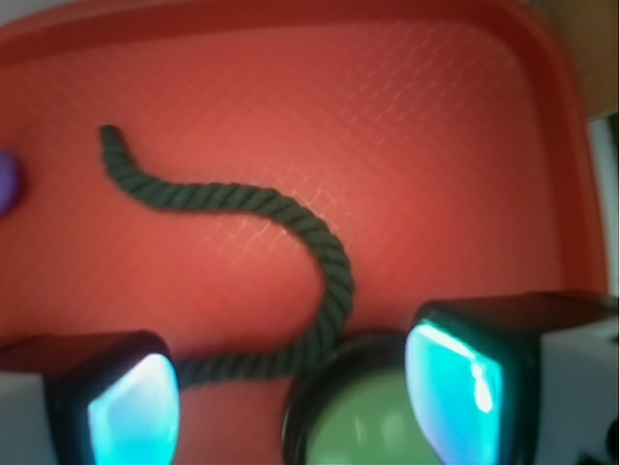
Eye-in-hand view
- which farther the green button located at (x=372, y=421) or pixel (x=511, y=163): Pixel (x=511, y=163)
